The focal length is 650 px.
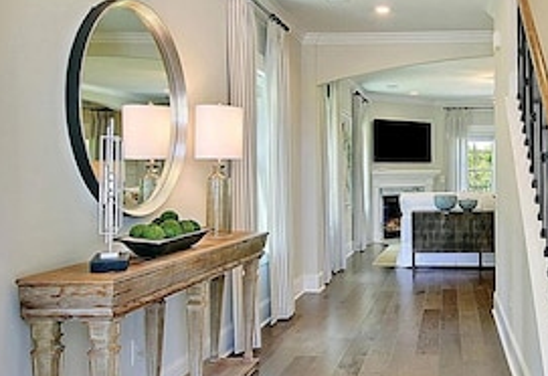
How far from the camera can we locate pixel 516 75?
365 cm

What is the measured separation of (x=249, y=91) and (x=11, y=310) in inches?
96.1

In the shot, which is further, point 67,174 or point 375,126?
point 375,126

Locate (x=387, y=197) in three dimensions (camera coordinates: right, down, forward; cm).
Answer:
(217, 17, 1212)

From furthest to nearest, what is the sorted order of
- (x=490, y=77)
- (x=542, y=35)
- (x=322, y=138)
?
(x=490, y=77) → (x=322, y=138) → (x=542, y=35)

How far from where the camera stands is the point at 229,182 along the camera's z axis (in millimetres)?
4376

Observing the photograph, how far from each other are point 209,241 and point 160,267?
881 millimetres

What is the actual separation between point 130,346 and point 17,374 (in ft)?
2.82

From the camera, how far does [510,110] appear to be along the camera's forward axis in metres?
3.69

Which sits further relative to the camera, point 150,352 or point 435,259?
point 435,259

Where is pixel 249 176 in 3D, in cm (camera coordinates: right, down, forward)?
(-14, -8, 456)

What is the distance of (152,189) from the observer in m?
3.59

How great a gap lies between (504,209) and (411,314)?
166 centimetres

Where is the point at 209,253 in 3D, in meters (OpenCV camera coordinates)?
(-0.29, 0.32, 3.26)

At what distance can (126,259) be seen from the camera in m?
2.62

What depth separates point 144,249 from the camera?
2.89m

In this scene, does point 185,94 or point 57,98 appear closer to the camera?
point 57,98

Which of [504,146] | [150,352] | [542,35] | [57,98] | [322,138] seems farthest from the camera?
[322,138]

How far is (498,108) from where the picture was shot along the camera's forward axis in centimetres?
437

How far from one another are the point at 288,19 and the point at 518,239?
3.32 meters

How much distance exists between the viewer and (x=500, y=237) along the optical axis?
184 inches

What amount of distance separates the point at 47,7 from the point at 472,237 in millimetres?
6170

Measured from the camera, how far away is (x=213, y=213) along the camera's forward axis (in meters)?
3.96
